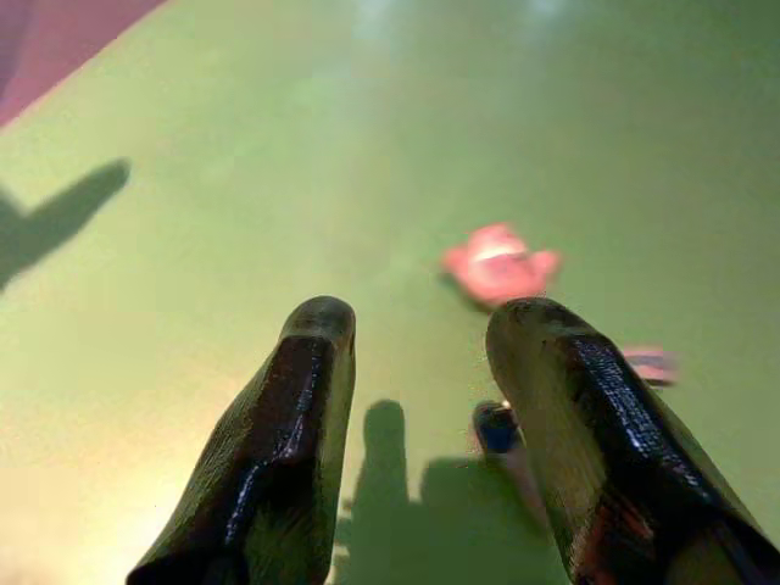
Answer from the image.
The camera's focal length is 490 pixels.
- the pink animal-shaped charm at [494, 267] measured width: 4.0 cm.
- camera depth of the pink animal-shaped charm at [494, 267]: 19.7 cm.
